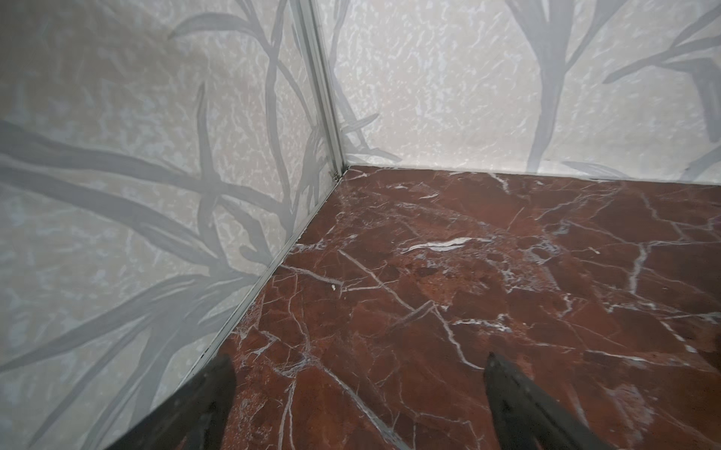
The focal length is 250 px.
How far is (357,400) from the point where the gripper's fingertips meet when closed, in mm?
175

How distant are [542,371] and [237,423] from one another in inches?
11.21

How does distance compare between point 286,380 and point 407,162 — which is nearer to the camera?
point 286,380

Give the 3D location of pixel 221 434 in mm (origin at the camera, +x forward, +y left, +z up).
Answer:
(85, 47, -67)

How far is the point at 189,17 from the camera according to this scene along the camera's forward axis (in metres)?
0.287

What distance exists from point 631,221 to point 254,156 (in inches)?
21.02

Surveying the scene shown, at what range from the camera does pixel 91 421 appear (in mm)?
250

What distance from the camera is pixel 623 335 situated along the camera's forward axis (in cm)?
23.8

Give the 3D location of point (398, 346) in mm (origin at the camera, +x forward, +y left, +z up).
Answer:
(265, -41, -120)

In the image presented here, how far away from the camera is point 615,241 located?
0.313 metres

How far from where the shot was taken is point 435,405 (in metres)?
0.223

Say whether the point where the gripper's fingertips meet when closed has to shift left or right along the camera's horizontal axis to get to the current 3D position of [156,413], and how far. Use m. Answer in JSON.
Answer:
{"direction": "left", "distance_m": 0.053}

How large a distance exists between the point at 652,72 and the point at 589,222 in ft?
0.680

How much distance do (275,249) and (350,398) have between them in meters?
0.283

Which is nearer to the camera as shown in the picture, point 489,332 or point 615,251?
point 489,332

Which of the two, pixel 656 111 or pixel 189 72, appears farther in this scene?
pixel 656 111

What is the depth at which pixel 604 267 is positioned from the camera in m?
0.290

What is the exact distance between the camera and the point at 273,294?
339 millimetres

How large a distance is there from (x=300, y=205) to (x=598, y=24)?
0.515 metres

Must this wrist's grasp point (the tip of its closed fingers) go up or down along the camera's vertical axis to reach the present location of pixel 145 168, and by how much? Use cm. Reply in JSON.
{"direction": "up", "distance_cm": 10.5}

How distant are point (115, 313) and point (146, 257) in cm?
5.7

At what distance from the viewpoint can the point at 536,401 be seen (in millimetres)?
68

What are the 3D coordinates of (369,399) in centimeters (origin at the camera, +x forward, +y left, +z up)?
(23.4, -0.9, -15.3)

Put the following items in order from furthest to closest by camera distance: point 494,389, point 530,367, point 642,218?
point 642,218 → point 530,367 → point 494,389

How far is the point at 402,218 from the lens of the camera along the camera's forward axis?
1.338ft

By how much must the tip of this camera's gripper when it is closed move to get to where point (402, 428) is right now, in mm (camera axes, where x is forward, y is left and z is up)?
(121, -38, -112)

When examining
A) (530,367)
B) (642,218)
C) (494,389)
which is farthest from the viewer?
(642,218)
